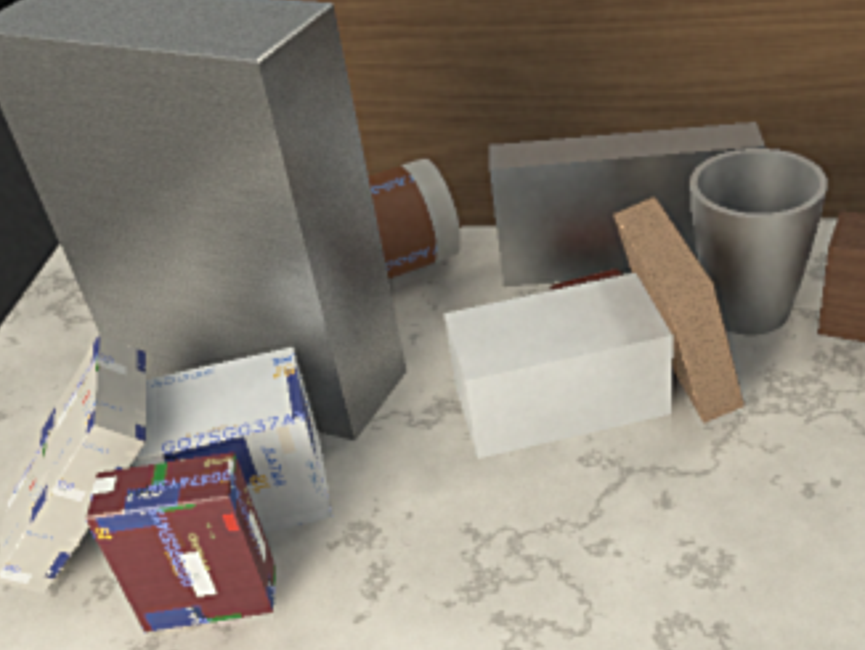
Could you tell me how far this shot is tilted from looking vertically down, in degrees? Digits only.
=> 53
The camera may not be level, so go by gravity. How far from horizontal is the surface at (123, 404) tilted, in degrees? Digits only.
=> 43
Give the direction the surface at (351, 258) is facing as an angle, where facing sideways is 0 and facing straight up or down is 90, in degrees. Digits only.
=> 0
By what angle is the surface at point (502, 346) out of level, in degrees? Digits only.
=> 0
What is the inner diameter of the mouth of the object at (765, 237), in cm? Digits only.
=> 5.9
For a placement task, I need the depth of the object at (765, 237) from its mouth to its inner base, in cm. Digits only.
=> 7.7
